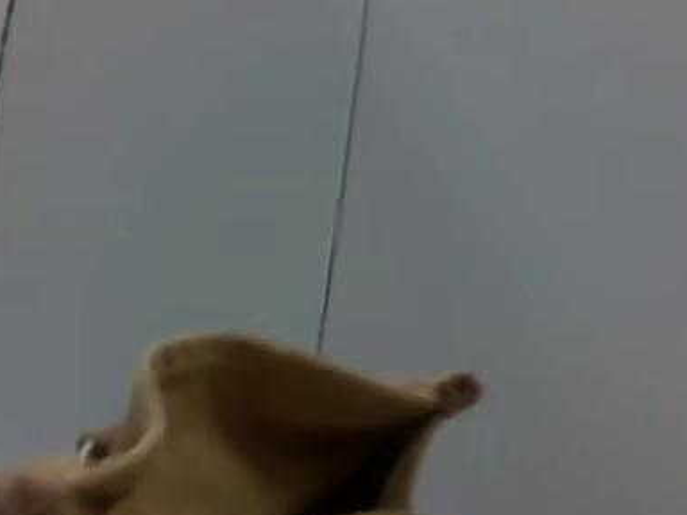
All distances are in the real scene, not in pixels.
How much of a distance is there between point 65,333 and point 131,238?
0.293 ft

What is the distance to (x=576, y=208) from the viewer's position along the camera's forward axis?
0.593m

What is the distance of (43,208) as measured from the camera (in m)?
0.844

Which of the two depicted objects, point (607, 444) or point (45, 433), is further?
point (45, 433)

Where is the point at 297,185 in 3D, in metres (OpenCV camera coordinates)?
(-0.030, -0.047, 0.705)

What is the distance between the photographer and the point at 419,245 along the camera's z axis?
0.642m

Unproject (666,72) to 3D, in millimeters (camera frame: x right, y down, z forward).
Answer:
(172, -99, 584)

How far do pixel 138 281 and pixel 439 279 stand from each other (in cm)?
24.3

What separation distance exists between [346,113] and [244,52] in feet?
0.348

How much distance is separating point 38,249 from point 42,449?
0.156 meters

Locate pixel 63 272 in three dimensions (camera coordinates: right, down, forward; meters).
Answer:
(-0.210, 0.012, 0.815)

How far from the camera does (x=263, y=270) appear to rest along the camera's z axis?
703 millimetres

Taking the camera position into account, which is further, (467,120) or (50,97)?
(50,97)

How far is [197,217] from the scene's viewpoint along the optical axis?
0.748 metres

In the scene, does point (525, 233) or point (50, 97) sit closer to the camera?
point (525, 233)

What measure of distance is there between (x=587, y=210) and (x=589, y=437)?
12.3cm

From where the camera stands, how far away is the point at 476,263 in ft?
2.030

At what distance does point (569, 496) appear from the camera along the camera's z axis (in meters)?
0.551

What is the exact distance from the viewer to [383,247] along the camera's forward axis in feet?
2.154

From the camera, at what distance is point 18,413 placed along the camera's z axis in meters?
0.810

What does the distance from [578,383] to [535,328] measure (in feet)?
0.131
